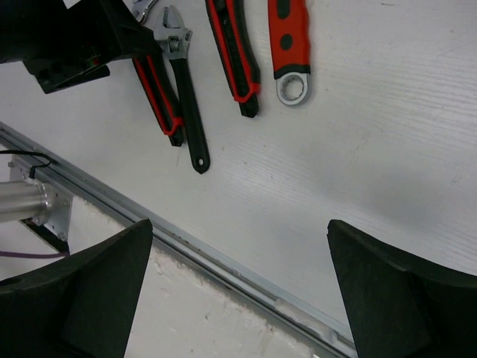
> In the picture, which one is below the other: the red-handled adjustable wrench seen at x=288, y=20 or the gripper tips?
the gripper tips
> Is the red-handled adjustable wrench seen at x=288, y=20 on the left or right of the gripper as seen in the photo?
right
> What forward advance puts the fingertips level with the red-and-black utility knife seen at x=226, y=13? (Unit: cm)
23.1
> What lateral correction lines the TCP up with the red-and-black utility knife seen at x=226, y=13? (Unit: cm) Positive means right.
-1.2
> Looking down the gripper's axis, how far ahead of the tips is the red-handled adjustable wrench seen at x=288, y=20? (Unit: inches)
7.5
